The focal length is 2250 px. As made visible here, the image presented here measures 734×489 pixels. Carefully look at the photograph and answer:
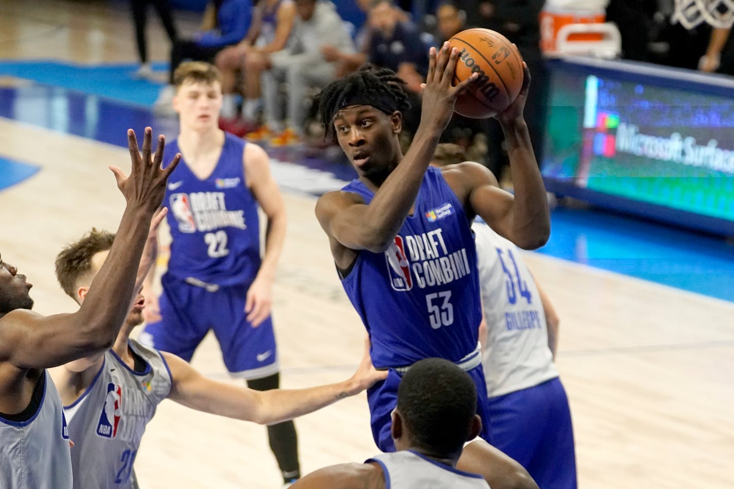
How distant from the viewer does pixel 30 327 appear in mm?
5266

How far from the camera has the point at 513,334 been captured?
8273mm

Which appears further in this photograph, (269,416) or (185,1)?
(185,1)

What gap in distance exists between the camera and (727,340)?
50.2 feet

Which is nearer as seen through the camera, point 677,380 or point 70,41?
point 677,380

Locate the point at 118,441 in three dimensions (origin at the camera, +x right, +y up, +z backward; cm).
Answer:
(-78, -62, -712)

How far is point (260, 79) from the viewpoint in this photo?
28.0 meters

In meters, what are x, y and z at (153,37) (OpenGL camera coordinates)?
(-4.24, 4.13, -44.81)

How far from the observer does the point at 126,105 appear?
31.6 meters

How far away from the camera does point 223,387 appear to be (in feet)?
25.2

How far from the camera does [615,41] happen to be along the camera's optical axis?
22875 millimetres

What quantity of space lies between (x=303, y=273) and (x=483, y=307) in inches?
377

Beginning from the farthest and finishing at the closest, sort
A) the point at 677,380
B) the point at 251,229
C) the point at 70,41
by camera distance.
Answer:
the point at 70,41 → the point at 677,380 → the point at 251,229

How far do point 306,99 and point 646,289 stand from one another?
1042 centimetres

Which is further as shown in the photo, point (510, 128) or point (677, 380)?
point (677, 380)

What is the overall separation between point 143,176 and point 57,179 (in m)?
18.3

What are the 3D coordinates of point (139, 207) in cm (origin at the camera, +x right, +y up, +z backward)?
(-54, 9, -538)

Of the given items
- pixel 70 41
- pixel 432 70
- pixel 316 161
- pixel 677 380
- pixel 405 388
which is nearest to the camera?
pixel 405 388

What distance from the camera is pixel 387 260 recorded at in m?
7.14

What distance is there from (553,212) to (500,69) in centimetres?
1601

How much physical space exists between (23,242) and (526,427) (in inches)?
449

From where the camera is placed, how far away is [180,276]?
11180mm

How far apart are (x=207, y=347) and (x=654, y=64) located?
8.71 meters
